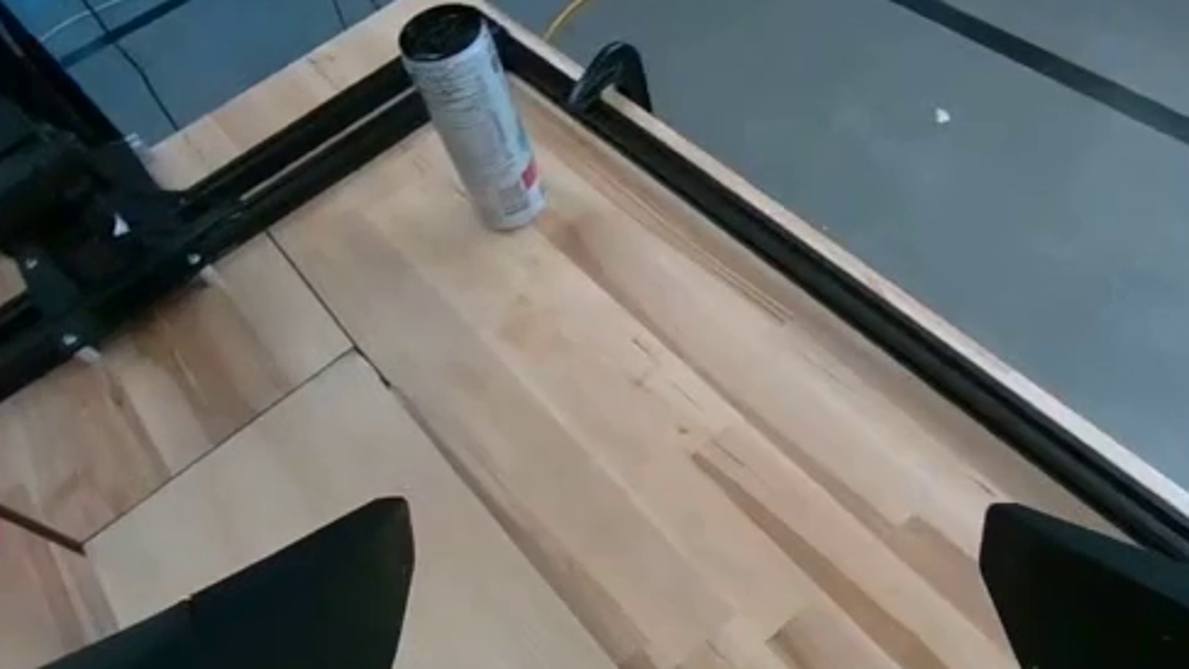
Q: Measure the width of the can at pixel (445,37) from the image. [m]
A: About 0.054 meters across.
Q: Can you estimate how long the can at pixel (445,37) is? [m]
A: That's around 0.158 meters.
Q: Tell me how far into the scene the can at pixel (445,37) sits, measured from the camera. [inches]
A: Looks like 19.4 inches.
